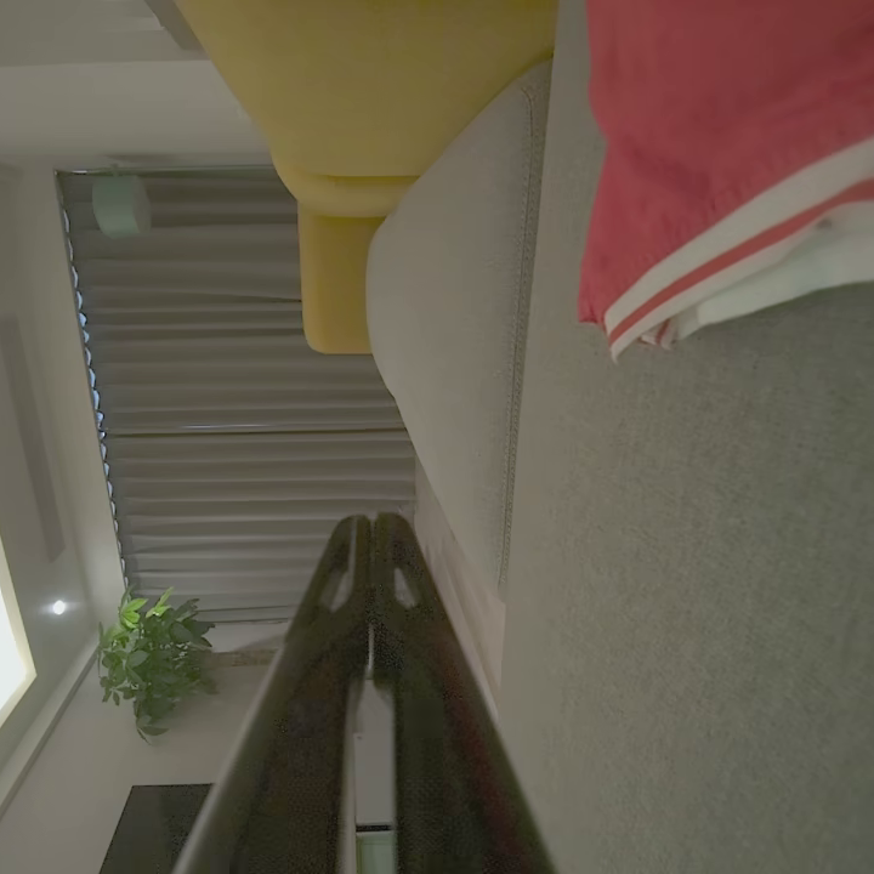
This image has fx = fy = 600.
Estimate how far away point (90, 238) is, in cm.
342.1
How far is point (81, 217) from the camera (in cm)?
337.8
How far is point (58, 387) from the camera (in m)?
3.61
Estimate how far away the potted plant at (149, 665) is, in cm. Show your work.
Real span ≈ 61.4 cm
Edge pixels: (99, 668), (206, 663)
Span in pixels = √((206 - 99)² + (668 - 663)²) = 107 px
Distance = focal length · real span / span in pixels = 600 · 61.4 / 107 = 344.3 cm
